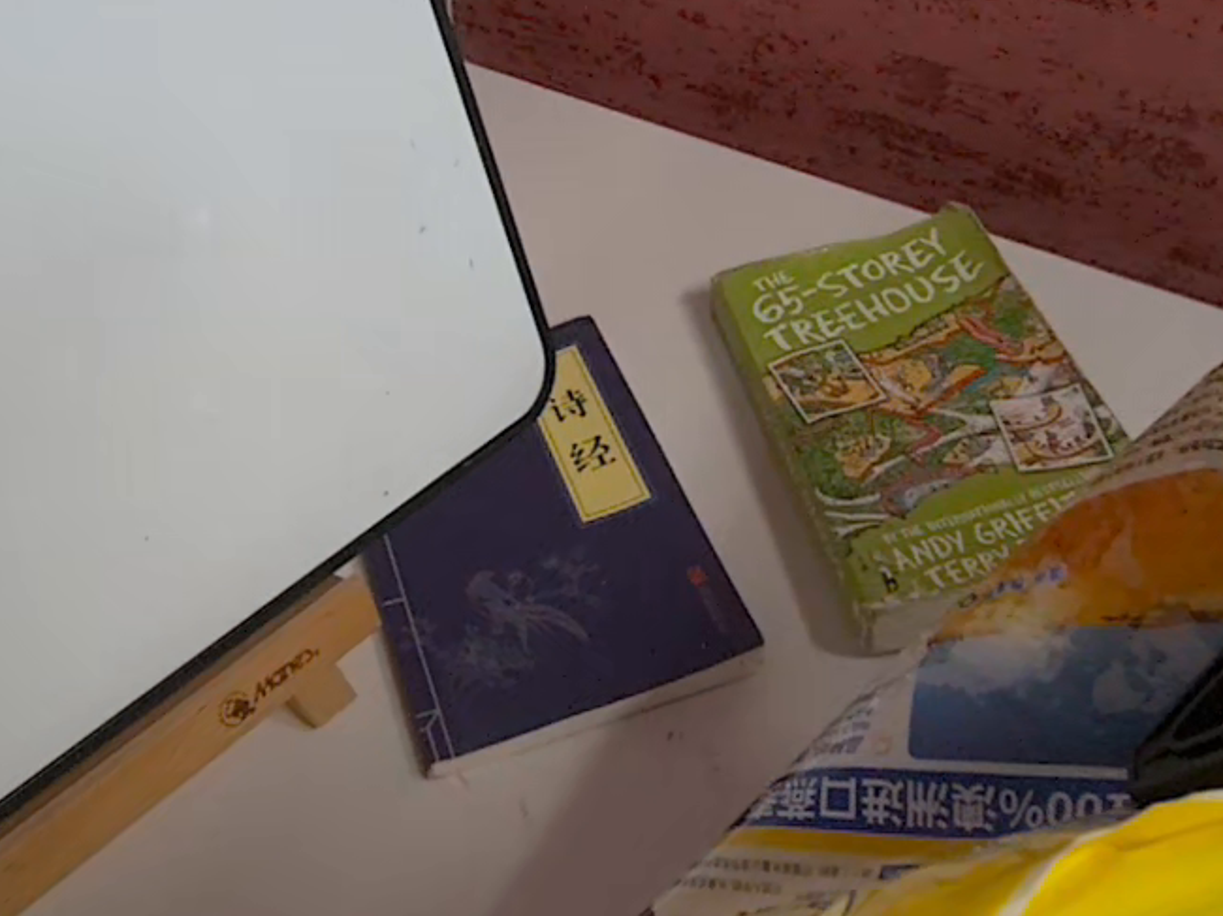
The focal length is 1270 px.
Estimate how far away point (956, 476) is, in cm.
50.9
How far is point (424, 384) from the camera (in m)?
0.465
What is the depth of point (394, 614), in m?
0.482
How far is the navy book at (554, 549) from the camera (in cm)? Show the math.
True span ≈ 13.2 cm
Endpoints: (387, 639), (679, 483)
Span in pixels = √((679 − 387)² + (639 − 483)²) = 331 px
Distance = focal length × true span / span in pixels = 1270 × 13.2 / 331 = 50.6 cm
